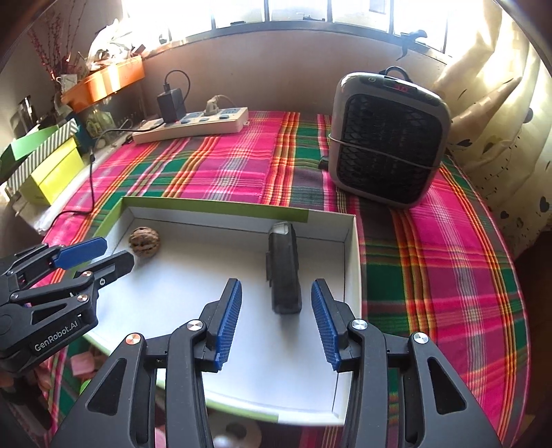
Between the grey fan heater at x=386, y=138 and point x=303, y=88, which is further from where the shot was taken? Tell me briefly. Point x=303, y=88, I'd say.
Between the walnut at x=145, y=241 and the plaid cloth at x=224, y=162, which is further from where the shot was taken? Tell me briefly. The plaid cloth, I'd say.
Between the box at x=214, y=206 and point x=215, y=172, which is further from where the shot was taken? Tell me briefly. Point x=215, y=172, I'd say.
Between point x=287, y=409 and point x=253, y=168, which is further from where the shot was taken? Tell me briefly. Point x=253, y=168, I'd say.
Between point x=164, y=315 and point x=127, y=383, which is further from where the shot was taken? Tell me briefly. Point x=164, y=315, I'd say.
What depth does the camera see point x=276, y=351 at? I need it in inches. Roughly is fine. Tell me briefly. Maybe 5 inches.
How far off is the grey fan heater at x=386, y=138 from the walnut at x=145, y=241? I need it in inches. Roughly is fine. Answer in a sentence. I get 9 inches.
